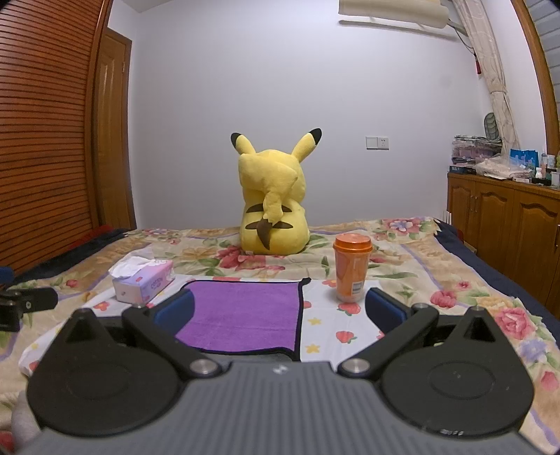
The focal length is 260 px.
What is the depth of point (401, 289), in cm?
56.4
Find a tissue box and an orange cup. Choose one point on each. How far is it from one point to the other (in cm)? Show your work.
Tissue box: at (137, 289), depth ≈ 49.1 cm
Orange cup: at (352, 248), depth ≈ 48.5 cm
Difference across the image ≈ 46.2 cm
Depth difference = 49.1 − 48.5 = 0.6 cm
Total distance = √(difference across the image² + depth difference²) = √(46.2² + 0.6²) = 46.2 cm
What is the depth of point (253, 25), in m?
1.52
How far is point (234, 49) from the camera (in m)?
1.58
